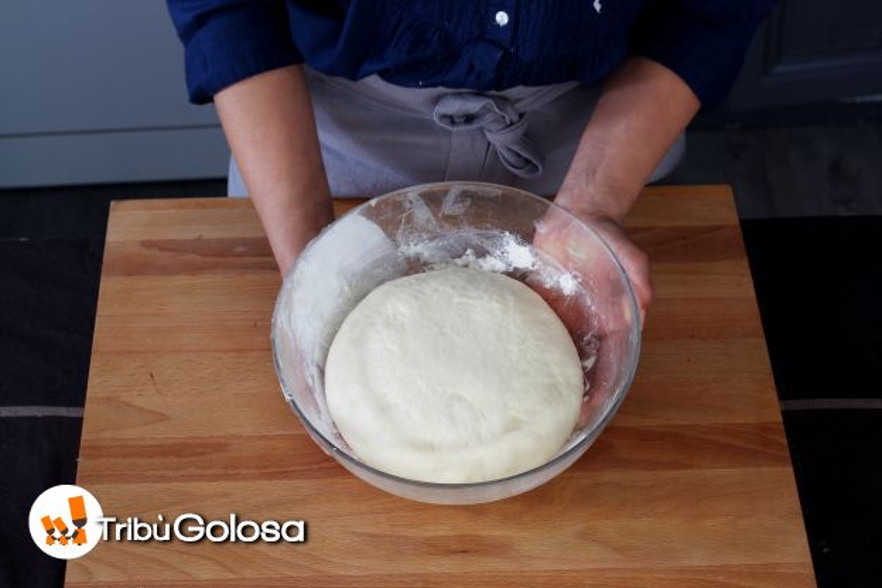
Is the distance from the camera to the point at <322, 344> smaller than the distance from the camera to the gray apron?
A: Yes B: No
A
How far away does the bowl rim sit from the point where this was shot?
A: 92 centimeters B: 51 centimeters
A
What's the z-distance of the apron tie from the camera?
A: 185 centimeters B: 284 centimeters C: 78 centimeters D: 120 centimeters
D
